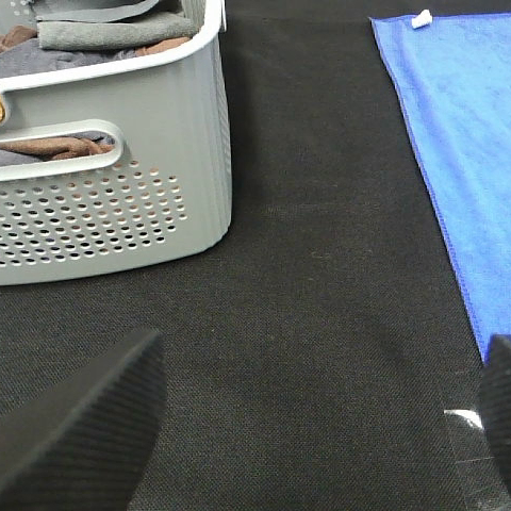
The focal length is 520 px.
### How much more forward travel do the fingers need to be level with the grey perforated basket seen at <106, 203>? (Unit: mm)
The grey perforated basket seen at <106, 203>: 245 millimetres.

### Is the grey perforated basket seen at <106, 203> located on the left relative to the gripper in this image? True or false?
true

